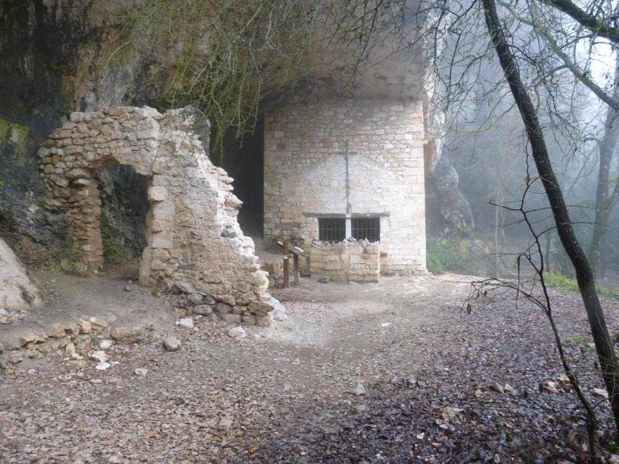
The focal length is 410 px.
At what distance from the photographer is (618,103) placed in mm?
3324

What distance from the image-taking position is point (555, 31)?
3.20 m

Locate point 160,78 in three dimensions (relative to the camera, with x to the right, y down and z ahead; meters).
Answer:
(-2.53, -2.60, 7.05)

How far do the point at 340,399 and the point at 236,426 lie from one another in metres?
0.94

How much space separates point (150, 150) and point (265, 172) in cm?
634

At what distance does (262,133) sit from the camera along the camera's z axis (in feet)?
43.4

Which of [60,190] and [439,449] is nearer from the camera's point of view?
[439,449]

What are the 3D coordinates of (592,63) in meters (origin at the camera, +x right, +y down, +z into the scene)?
(2.80, -1.67, 4.10)

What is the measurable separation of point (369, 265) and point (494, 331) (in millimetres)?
4808

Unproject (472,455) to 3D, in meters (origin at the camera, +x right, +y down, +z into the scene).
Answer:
(1.07, 1.46, 2.71)

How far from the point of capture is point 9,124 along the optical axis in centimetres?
573

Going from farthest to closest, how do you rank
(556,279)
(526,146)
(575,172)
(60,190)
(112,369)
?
(575,172) → (556,279) → (60,190) → (112,369) → (526,146)

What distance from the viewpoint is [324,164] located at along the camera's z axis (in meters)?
11.7

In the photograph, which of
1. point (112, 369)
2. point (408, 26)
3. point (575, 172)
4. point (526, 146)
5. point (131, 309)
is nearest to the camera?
point (526, 146)

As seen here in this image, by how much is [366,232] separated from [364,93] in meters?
3.86

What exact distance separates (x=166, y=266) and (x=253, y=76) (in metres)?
4.50

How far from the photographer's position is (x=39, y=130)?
6.02 metres

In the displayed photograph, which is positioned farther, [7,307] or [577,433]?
[7,307]

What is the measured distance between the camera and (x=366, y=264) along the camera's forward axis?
33.7 ft

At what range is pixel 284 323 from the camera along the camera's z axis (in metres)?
5.68

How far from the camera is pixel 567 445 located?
8.98 feet

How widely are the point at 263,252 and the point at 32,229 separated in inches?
238

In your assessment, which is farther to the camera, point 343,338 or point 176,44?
point 176,44
